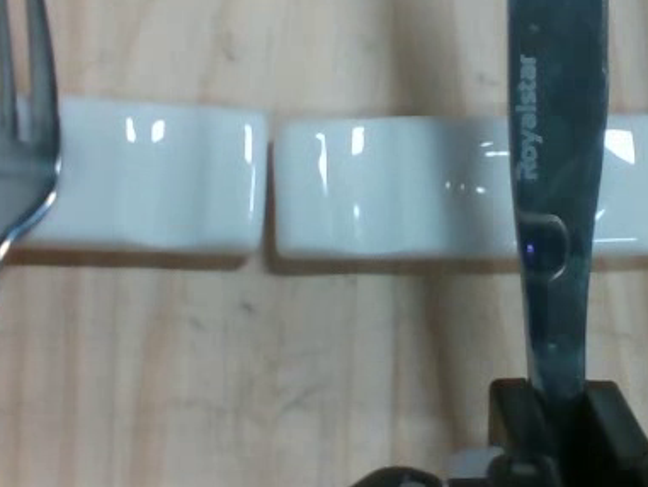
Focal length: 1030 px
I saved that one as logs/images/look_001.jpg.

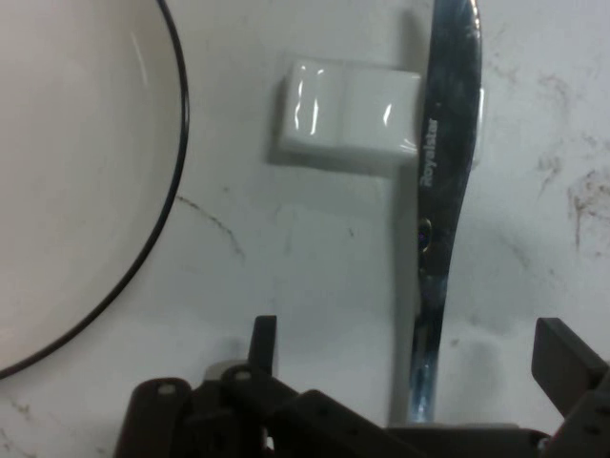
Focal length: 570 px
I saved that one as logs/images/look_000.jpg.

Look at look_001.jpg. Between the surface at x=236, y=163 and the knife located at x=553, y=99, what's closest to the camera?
knife located at x=553, y=99
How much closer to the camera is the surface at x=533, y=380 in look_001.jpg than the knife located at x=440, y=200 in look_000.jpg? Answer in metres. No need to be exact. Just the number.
0.03
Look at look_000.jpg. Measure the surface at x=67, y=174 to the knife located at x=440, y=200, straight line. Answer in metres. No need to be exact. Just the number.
0.13
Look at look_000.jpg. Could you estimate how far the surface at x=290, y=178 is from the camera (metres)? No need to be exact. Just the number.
0.21
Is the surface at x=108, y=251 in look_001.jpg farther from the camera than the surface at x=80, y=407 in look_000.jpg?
yes
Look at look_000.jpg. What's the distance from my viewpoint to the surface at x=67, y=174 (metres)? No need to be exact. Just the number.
0.20
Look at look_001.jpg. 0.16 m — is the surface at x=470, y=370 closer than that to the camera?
no
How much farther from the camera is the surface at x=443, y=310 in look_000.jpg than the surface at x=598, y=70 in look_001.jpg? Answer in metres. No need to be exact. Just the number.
0.04
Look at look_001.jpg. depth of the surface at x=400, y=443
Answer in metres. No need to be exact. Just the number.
0.24
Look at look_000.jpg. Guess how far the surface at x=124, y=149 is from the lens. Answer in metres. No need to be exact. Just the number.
0.21
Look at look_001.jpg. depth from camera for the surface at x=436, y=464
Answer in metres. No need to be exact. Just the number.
0.24
